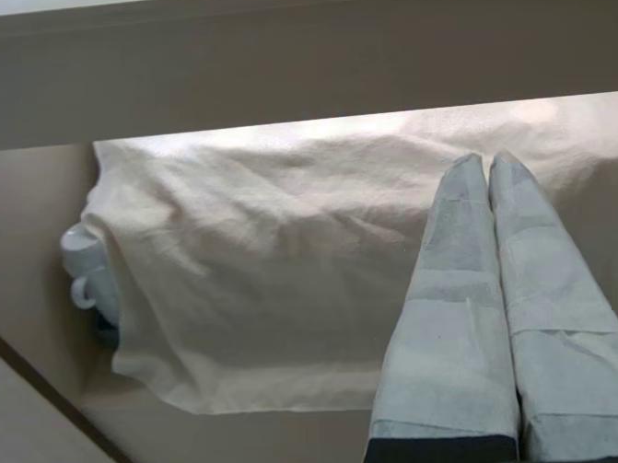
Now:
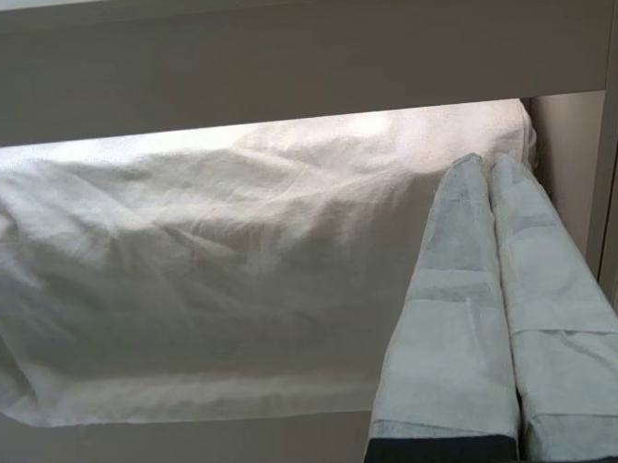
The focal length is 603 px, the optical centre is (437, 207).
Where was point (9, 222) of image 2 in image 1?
[173, 209]
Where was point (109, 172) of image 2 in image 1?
[271, 158]
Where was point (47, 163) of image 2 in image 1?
[208, 149]
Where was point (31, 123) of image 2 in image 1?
[294, 101]
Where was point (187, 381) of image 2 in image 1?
[347, 369]
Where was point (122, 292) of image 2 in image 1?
[286, 279]
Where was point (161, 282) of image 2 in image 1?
[327, 269]
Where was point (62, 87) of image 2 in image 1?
[339, 63]
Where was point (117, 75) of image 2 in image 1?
[399, 51]
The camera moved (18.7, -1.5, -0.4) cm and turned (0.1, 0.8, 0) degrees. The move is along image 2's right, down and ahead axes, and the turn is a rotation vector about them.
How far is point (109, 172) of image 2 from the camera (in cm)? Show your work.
Match in image 1: (271, 158)
Lens distortion: small
Corrected for the turn = (271, 158) rotated by (-0.1, -0.8, 0) degrees = (262, 159)
Parallax in x = 262 - 109 = 153 px
Pixels from centre = 262 - 437 = -175 px
Depth = (focal length * move right - pixels from centre * move ahead) / parallax = (603 * 18.7 - (-175) * (-0.4)) / 153 = (11276.1 - 70) / 153 = 11206.1 / 153 = 73.2 cm
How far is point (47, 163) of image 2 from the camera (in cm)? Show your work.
Match in image 1: (208, 149)
Lens distortion: small
Corrected for the turn = (208, 149) rotated by (-0.1, -0.8, 0) degrees = (198, 150)
Parallax in x = 198 - 47 = 151 px
Pixels from centre = 198 - 437 = -239 px
Depth = (focal length * move right - pixels from centre * move ahead) / parallax = (603 * 18.7 - (-239) * (-0.4)) / 151 = (11276.1 - 95.6) / 151 = 11180.5 / 151 = 74.0 cm
